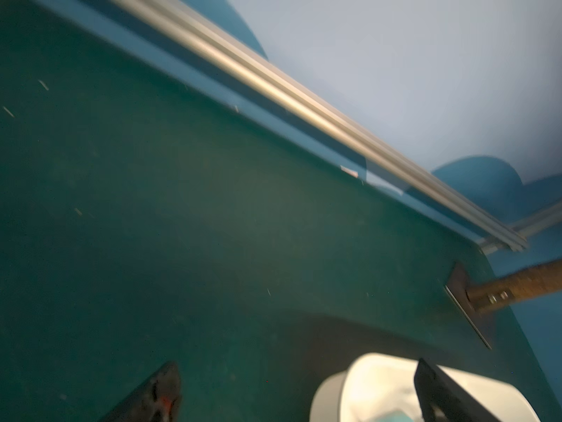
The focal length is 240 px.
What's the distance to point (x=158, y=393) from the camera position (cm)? 7.7 cm
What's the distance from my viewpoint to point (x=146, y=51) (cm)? 35.2 cm
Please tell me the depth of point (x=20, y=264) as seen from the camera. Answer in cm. 18.4 cm
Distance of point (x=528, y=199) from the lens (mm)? 557 mm
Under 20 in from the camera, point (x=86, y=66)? Yes
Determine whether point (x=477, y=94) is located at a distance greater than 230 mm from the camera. Yes
